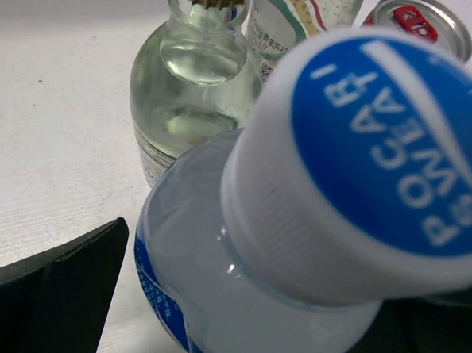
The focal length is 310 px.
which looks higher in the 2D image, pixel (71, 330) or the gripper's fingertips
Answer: the gripper's fingertips
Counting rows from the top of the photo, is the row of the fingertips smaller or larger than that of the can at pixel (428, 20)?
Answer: larger
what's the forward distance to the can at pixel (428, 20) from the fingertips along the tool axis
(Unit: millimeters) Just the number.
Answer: 86
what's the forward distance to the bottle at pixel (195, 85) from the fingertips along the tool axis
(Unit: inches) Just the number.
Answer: 1.3
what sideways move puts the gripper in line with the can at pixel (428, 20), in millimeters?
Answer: right: 107
